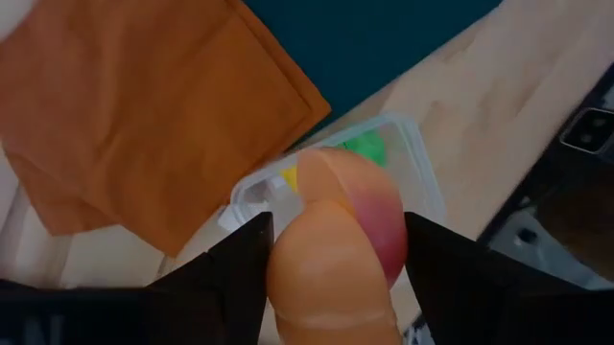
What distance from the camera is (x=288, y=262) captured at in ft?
0.265

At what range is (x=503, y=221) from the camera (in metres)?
0.382

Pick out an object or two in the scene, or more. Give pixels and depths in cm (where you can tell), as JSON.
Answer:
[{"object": "clear tupperware", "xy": [420, 164]}, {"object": "peach-orange fruit", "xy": [338, 239], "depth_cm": 8.0}]

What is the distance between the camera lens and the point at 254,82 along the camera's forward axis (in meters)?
0.279

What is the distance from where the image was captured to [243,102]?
11.10 inches

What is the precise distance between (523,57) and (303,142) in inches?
9.40

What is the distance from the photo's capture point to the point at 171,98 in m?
0.279

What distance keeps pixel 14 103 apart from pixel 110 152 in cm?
8.4

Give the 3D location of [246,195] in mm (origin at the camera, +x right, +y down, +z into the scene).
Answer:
(-53, 16, 262)

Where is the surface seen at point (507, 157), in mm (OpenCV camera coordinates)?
(225, -21, 351)

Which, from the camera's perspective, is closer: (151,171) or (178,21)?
(178,21)

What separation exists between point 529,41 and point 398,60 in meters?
0.137

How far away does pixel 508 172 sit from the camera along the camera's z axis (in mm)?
358

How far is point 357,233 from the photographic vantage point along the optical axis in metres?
0.081

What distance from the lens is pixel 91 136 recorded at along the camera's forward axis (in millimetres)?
275

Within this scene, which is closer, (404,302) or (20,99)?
(20,99)

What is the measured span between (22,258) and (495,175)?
529 millimetres
